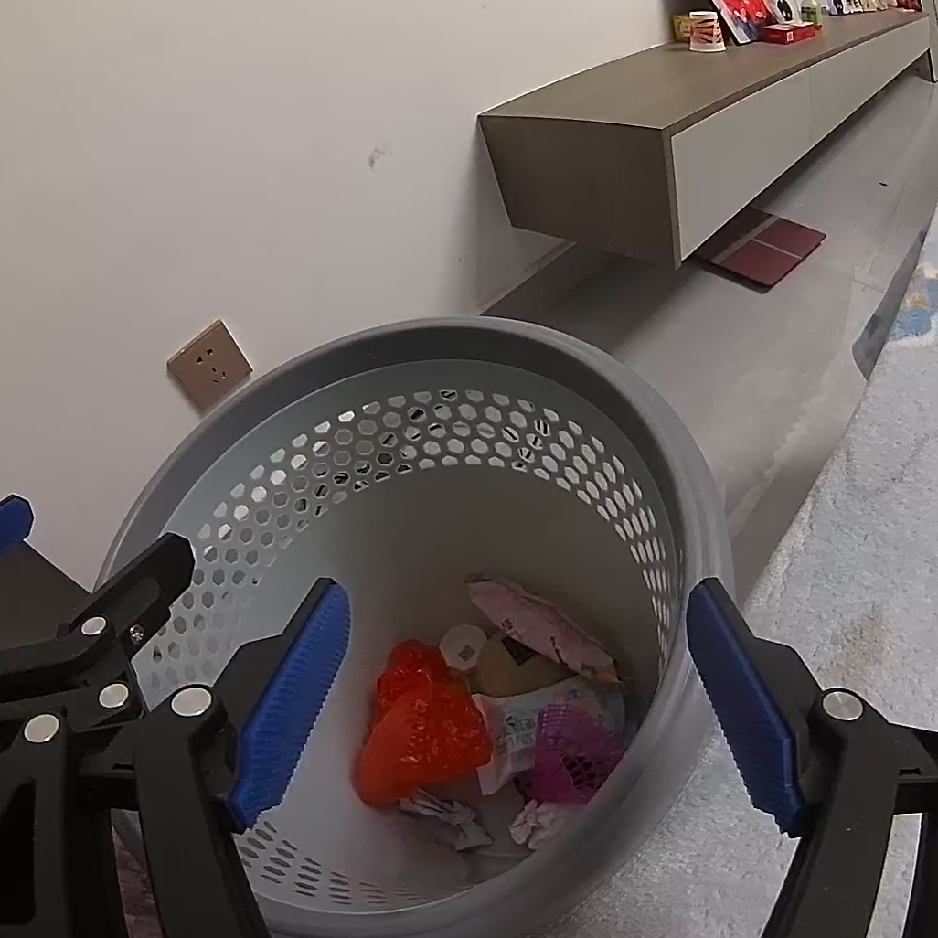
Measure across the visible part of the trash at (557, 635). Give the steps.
True size ≈ 11.7 cm
Opposite edges: (465, 582), (614, 668)
Size in the image = √((614 − 465)² + (668 − 582)²) = 172 px
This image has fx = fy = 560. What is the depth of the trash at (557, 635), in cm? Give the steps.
Distance = focal length × true size ÷ size in the image = 560 × 11.7 ÷ 172 = 38.1 cm
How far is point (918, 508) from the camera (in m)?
0.163
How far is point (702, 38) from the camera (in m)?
0.813
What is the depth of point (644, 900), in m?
0.112
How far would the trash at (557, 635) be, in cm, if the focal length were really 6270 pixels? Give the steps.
Distance = focal length × true size ÷ size in the image = 6270 × 11.7 ÷ 172 = 426.5 cm
